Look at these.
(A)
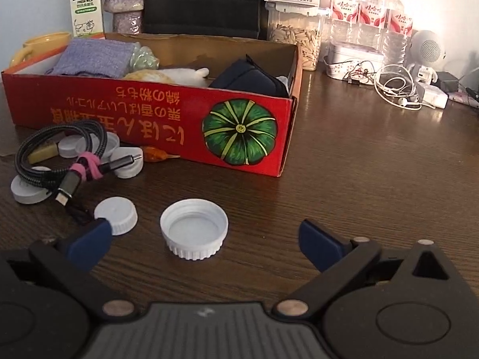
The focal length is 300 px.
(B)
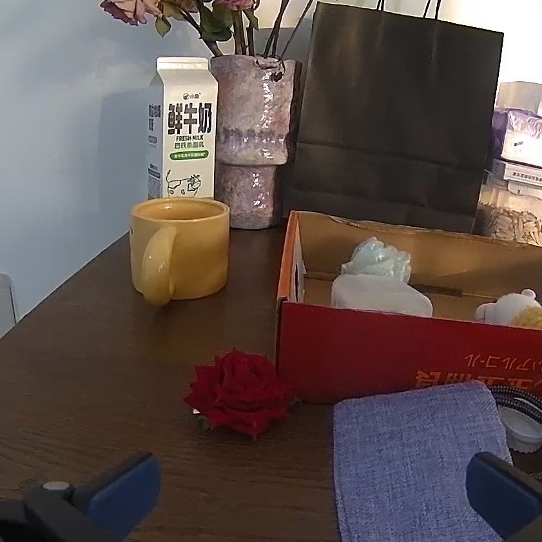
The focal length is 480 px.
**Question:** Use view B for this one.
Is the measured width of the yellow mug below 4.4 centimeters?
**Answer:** Nope.

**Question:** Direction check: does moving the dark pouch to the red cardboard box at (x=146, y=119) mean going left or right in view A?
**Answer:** Left.

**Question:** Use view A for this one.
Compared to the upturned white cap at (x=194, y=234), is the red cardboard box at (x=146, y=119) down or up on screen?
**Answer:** Up.

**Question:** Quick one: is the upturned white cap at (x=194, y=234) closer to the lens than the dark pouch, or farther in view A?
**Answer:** Closer.

